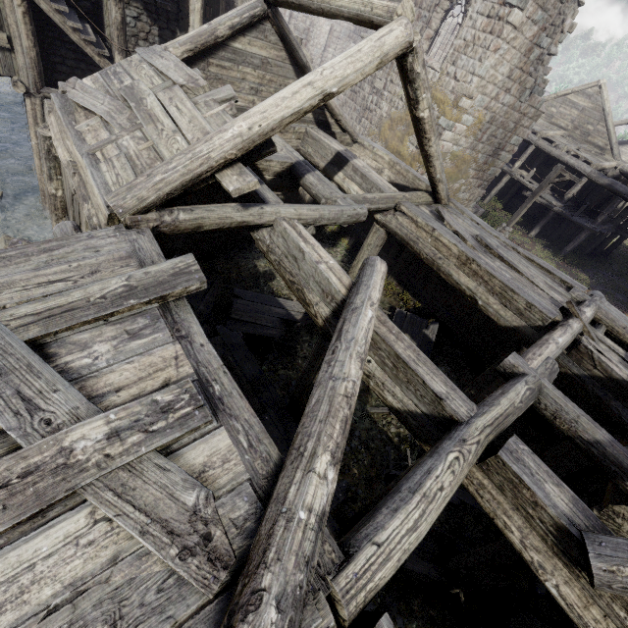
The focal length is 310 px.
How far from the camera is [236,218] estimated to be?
16.9ft

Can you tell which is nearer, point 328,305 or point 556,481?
point 556,481

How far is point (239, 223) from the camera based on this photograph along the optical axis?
207 inches

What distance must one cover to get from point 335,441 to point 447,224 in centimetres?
702

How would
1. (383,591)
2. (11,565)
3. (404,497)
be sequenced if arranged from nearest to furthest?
(11,565) → (404,497) → (383,591)

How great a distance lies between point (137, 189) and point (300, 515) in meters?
4.23

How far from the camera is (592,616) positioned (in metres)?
3.04

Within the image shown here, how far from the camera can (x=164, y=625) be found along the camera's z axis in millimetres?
1905

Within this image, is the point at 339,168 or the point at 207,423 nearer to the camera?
the point at 207,423

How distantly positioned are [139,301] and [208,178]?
230 centimetres

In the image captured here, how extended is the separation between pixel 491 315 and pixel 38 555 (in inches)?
304

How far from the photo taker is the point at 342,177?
9273 millimetres

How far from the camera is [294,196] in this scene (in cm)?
1241

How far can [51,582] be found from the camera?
194 centimetres

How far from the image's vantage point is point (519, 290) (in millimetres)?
6539

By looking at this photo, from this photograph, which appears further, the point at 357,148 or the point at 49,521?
the point at 357,148

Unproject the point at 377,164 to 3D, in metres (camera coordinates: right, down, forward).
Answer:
(2.25, -5.31, 11.14)

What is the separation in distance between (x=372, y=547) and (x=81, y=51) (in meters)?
16.2

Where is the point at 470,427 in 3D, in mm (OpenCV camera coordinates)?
(1775, 1285, 3561)

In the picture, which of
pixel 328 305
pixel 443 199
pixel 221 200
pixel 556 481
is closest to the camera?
pixel 556 481

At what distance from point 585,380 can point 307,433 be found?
625cm

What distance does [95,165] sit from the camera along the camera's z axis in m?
4.88

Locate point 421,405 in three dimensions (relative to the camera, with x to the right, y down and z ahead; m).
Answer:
(1.38, 1.18, 4.05)
